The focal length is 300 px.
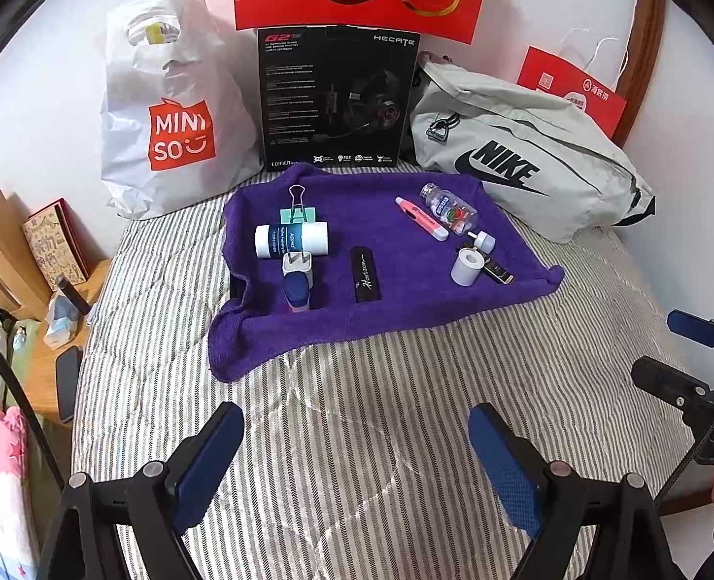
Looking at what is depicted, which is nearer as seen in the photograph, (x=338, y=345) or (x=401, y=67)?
(x=338, y=345)

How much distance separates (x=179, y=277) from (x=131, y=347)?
0.324ft

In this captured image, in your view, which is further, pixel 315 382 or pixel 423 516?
pixel 315 382

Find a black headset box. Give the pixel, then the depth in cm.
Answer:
[336, 94], 35.7 cm

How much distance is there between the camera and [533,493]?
5.6 centimetres

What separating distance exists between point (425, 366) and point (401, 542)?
0.155 m

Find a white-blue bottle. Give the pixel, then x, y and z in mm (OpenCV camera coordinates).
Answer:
[290, 241], at (-67, -50, 300)

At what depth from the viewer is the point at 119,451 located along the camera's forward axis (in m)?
0.182

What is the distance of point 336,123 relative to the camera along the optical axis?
0.396m

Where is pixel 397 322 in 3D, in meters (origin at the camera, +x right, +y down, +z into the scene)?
(0.037, 0.029, 0.270)

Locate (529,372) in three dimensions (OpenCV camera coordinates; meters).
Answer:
(0.177, 0.080, 0.264)

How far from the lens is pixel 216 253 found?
33.1cm

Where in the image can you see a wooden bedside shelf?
(43, 381)

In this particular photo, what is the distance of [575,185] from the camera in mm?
324

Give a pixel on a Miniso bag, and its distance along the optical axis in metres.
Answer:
(164, 108), 0.249 metres

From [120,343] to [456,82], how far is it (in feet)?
1.725

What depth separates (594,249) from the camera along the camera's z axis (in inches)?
16.34

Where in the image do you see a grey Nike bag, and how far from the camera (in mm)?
(533, 173), 354 mm

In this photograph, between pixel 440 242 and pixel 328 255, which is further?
pixel 440 242

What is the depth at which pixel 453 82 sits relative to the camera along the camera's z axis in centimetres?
33.2

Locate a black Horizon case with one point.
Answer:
(364, 275)

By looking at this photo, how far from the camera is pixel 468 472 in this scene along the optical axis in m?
0.202

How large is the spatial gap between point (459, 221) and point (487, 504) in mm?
312
